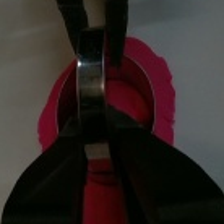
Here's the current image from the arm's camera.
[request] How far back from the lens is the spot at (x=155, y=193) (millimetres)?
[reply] 79
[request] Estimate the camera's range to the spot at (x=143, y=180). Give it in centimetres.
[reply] 8.6
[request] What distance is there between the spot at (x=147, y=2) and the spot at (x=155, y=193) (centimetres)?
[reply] 17.1
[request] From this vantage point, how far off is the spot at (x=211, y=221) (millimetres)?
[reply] 74
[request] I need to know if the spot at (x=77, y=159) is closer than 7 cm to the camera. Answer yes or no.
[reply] no
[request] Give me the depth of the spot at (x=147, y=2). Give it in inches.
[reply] 8.8
